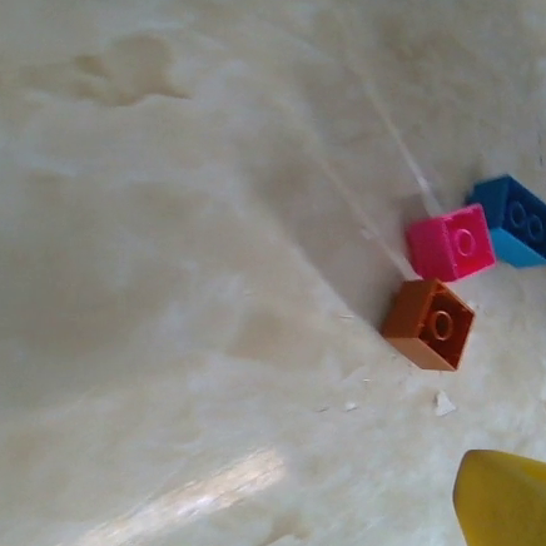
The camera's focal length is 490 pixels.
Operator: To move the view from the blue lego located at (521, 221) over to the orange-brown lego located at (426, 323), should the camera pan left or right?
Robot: left
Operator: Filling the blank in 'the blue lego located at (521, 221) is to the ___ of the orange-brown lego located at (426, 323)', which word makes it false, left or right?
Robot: left
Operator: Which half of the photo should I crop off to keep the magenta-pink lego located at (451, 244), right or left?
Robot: left
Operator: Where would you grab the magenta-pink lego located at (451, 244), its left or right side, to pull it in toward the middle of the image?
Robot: left
